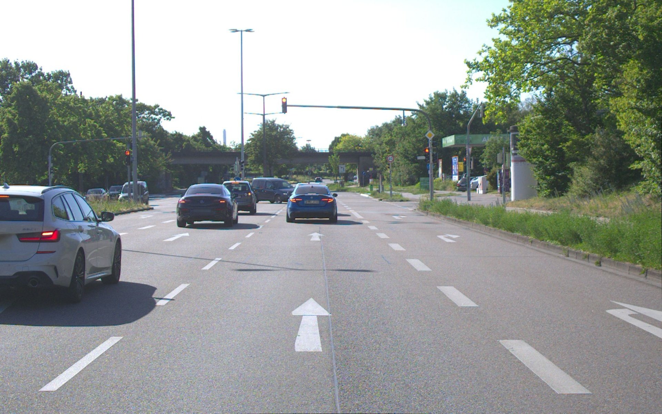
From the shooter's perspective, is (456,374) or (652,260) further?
(652,260)

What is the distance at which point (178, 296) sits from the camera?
15489 mm

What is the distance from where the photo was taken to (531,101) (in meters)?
53.8

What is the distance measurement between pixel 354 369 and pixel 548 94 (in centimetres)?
4535

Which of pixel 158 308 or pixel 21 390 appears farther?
pixel 158 308

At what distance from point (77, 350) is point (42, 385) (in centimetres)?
177

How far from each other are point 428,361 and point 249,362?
1539 millimetres

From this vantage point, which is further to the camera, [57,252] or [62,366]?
[57,252]

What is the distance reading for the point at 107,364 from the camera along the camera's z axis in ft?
31.9

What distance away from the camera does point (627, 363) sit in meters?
10.1

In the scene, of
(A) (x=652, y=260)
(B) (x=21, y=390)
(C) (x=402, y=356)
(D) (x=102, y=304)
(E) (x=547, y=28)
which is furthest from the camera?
(E) (x=547, y=28)

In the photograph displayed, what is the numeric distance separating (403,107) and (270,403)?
56.1 metres

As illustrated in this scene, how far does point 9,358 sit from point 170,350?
142 centimetres

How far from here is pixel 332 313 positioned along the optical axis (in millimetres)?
13722

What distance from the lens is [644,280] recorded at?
61.4 feet

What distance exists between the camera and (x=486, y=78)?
165ft

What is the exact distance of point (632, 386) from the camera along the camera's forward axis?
8923 mm

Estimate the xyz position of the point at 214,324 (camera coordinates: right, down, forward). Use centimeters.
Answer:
(-121, 128, 1254)

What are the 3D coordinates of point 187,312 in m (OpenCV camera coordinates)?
(-1.64, 1.26, 13.68)

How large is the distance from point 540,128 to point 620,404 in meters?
47.5

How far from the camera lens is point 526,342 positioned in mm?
11461

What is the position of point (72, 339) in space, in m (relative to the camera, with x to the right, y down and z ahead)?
(-2.43, 1.29, 11.19)

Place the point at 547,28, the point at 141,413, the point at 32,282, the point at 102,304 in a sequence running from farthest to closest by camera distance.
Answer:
the point at 547,28, the point at 102,304, the point at 32,282, the point at 141,413
